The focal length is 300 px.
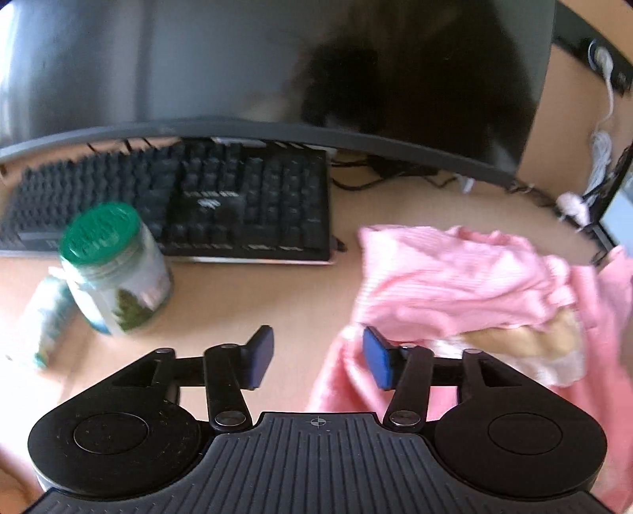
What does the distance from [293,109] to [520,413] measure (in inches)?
9.67

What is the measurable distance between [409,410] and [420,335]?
0.474ft

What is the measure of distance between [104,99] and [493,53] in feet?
1.17

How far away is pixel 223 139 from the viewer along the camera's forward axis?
0.29 m

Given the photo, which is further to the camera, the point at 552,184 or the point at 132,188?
the point at 552,184

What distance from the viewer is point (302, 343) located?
0.21 m

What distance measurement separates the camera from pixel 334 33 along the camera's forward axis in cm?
17.8

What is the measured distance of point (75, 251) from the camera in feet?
0.47

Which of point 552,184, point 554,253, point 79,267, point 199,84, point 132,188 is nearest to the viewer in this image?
point 79,267

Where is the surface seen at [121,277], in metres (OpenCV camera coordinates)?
(-0.117, 0.011, 0.151)

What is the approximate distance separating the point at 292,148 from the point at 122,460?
0.30 metres

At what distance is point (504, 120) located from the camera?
20.9cm

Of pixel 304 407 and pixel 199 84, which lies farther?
pixel 199 84

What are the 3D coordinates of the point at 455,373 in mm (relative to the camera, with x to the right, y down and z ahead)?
(47, 38, 85)

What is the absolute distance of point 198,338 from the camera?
19.9cm

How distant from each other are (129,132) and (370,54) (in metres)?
0.23

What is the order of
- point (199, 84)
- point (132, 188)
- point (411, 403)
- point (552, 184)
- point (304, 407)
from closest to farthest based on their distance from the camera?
point (411, 403) < point (304, 407) < point (199, 84) < point (132, 188) < point (552, 184)

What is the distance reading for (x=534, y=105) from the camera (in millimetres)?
191

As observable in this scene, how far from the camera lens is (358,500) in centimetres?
3.8

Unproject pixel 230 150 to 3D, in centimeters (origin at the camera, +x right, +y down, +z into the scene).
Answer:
(-8.6, -11.0, 27.6)

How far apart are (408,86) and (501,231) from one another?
0.820ft

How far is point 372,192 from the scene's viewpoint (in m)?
0.36

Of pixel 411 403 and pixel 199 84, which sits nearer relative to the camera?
pixel 411 403
